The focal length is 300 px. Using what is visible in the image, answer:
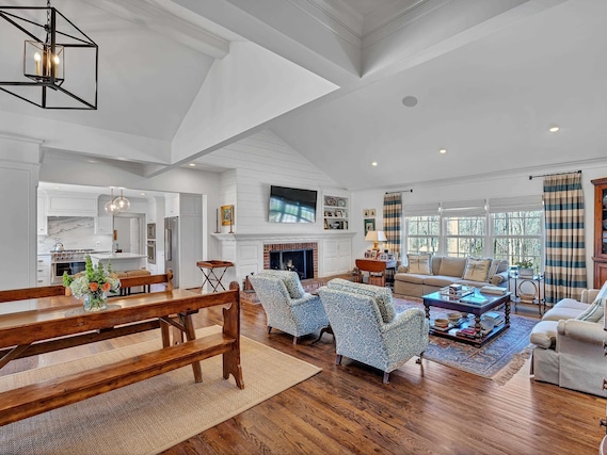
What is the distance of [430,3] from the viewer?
5.53 ft

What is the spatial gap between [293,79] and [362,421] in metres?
2.72

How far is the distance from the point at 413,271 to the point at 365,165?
2614 millimetres

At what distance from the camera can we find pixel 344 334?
2.95 metres

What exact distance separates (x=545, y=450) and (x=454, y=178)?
553cm

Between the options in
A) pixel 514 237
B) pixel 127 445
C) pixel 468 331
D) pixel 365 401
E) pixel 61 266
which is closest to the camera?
pixel 127 445

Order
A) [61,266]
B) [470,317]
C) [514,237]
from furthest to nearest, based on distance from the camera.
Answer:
[61,266] > [514,237] > [470,317]

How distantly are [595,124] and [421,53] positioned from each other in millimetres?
4141

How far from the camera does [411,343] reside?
9.50ft

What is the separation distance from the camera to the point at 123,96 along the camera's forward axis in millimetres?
3819

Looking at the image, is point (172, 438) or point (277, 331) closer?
point (172, 438)

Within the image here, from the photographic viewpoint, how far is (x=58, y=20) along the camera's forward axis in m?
3.07

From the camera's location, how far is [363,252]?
8.59m

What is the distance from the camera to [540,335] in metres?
2.67

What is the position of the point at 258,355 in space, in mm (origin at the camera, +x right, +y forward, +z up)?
(-483, 3343, -1400)

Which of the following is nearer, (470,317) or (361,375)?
(361,375)

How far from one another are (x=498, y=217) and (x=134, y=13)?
6.74m

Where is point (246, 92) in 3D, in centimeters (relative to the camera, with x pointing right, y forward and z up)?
(-58, 318, 140)

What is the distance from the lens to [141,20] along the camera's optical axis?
3236 millimetres

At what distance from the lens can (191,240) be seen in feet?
23.2

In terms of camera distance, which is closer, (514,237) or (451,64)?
(451,64)

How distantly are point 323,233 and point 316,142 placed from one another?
7.93ft

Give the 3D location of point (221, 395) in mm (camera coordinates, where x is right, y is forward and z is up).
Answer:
(-687, 2590, -1421)
